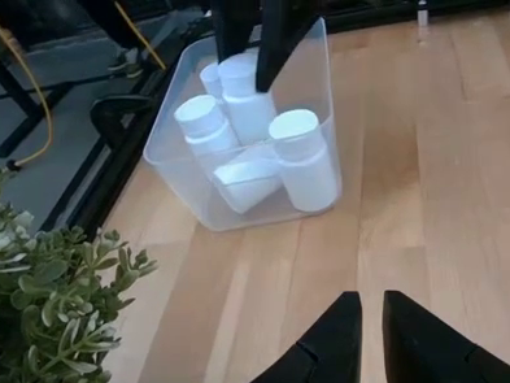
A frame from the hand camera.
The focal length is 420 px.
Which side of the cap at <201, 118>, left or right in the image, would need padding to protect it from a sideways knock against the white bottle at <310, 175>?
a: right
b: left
a
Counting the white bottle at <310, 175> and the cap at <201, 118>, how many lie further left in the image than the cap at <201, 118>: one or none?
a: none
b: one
a
